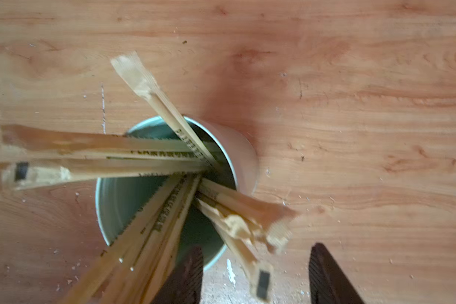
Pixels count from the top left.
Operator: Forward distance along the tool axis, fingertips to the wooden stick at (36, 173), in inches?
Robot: Around 1.8 in.
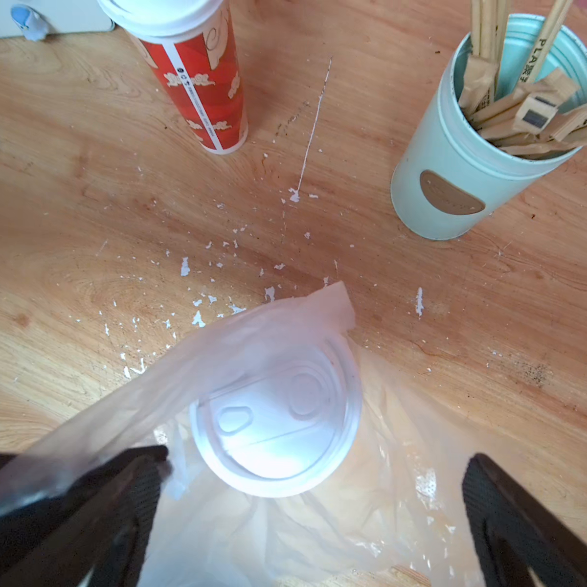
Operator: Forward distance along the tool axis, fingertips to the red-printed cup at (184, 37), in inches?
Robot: Around 8.1 in.
